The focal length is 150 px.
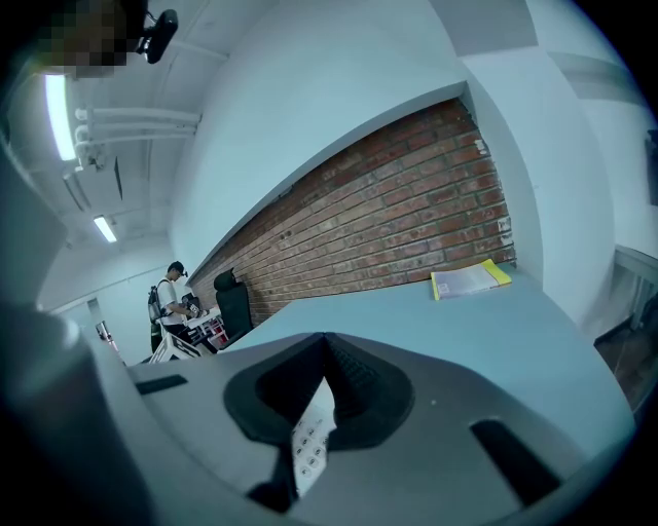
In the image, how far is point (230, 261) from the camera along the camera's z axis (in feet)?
4.928

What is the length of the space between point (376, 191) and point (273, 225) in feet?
2.267

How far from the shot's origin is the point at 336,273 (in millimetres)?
849

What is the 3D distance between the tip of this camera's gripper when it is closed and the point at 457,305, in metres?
0.482

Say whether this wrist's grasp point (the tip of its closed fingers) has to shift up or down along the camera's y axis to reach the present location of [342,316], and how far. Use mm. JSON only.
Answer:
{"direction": "down", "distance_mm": 184}

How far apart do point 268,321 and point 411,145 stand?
1.127m

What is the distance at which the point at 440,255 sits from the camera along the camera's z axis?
1.832ft

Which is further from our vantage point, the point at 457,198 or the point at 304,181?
the point at 304,181

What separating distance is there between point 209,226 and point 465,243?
192.3cm

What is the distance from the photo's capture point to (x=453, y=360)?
0.228 m

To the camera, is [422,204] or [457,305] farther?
[422,204]

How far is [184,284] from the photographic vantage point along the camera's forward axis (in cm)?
313.8

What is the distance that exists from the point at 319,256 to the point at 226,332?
1.283 m

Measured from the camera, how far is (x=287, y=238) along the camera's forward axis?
971 millimetres

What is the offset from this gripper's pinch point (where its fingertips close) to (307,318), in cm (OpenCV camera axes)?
(-8.6, 23.5, 60.5)

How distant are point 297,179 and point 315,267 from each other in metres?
0.502

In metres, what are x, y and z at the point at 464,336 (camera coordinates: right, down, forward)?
(0.315, 0.178, 0.265)

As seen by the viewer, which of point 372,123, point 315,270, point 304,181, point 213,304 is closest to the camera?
point 372,123

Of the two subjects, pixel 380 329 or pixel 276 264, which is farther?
pixel 276 264

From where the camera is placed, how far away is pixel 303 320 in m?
0.716

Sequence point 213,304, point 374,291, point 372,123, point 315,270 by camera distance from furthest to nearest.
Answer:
point 213,304 > point 315,270 > point 374,291 > point 372,123

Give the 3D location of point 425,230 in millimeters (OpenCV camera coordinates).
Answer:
(400, -117, 568)

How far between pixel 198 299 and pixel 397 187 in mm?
4410

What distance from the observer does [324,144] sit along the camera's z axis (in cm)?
54.3

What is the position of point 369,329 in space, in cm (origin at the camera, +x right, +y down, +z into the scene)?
(13.6, 22.6, 46.5)

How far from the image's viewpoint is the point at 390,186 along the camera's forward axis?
0.589m

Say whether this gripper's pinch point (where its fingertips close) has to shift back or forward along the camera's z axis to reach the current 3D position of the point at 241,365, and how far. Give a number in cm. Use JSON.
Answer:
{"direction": "back", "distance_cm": 5.5}
